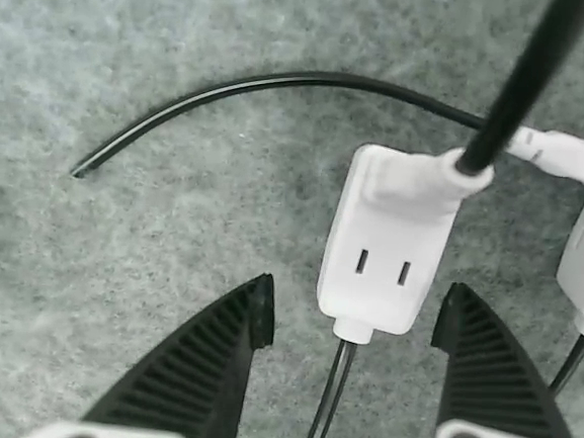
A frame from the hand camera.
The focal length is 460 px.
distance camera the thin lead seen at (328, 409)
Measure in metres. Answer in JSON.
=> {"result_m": 0.149}
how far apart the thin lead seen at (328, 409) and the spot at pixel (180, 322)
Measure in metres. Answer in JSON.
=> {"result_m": 0.057}
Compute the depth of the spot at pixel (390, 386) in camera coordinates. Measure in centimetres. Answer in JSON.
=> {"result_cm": 15.7}
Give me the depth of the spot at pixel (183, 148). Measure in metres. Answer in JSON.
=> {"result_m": 0.141}
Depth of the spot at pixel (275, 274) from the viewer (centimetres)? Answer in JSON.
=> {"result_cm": 14.9}
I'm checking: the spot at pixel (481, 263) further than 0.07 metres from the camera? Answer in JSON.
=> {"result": true}
